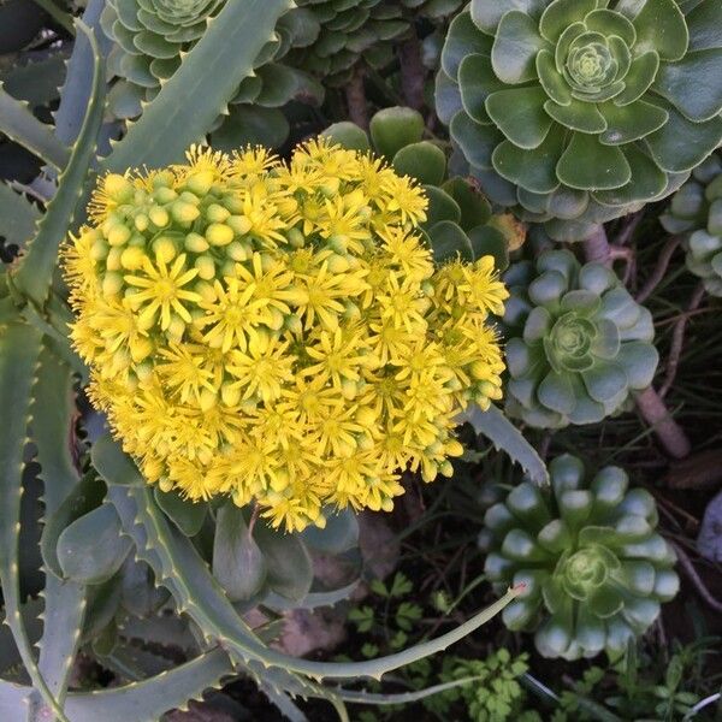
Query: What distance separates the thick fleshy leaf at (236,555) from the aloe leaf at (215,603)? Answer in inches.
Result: It's about 1.0 in.
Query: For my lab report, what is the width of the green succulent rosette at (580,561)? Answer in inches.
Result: Somewhere near 3.2 in.
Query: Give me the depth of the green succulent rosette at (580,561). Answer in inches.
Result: It's about 22.2 in away.
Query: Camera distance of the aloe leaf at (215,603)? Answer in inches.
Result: About 17.2 in from the camera.
